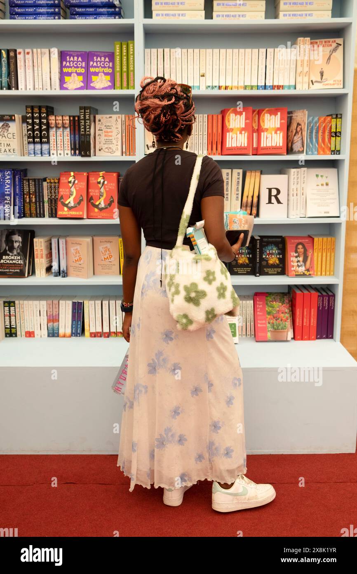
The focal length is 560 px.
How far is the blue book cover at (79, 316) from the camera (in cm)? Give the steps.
Edge pixels: (80, 301), (79, 336)
Physical span ≈ 20.3 cm
Apparent span = √((80 - 79)² + (336 - 301)²) = 35 px
Depth = focal length × physical span / apparent span = 560 × 20.3 / 35 = 324.8 cm
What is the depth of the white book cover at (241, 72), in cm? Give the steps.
Edge pixels: (242, 49), (240, 90)
Physical span ≈ 21.5 cm
Apparent span = √((242 - 240)² + (90 - 49)²) = 41 px
Depth = focal length × physical span / apparent span = 560 × 21.5 / 41 = 293.7 cm
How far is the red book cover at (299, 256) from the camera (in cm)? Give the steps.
Edge pixels: (299, 236), (299, 277)
Physical span ≈ 22.8 cm
Apparent span = 277 - 236 = 41 px
Depth = focal length × physical span / apparent span = 560 × 22.8 / 41 = 311.4 cm
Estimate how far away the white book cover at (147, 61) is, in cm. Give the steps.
Edge pixels: (147, 48), (147, 76)
Physical span ≈ 14.6 cm
Apparent span = 76 - 48 = 28 px
Depth = focal length × physical span / apparent span = 560 × 14.6 / 28 = 292.0 cm
